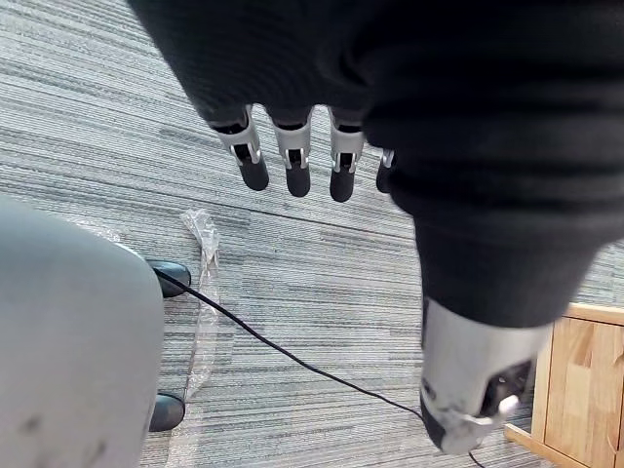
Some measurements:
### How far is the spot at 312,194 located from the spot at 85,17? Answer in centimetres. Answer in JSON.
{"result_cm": 51.1}

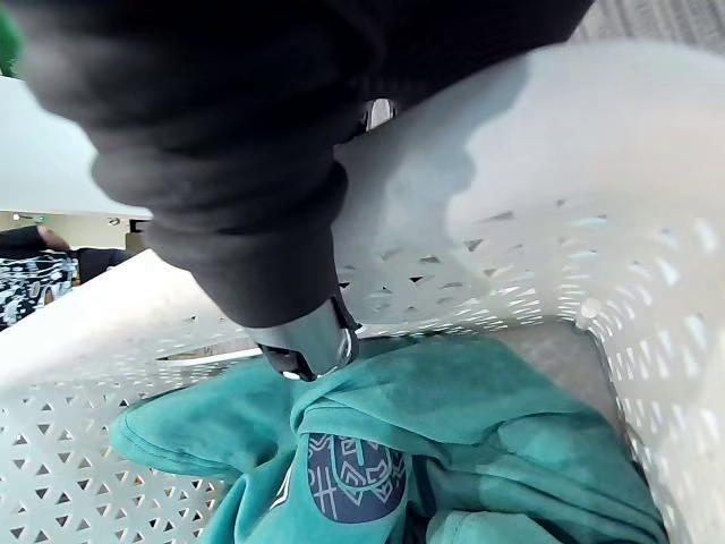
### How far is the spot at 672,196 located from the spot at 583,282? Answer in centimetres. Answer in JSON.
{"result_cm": 5.0}

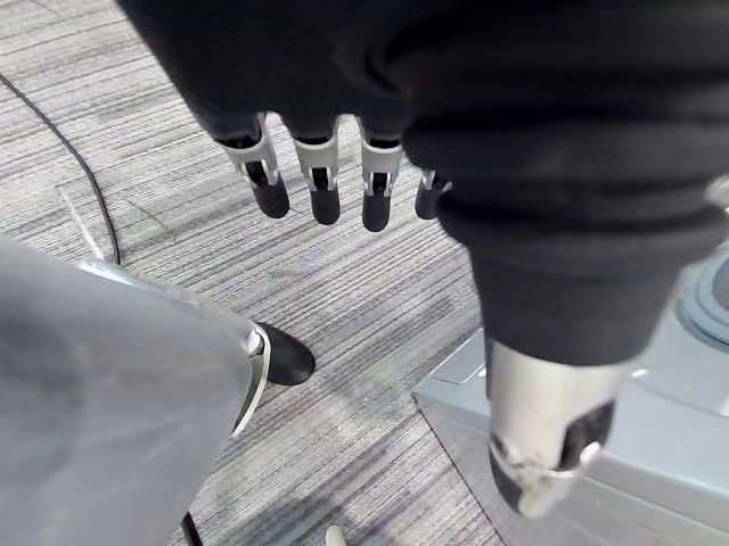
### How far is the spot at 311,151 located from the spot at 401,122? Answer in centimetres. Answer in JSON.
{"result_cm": 10.6}

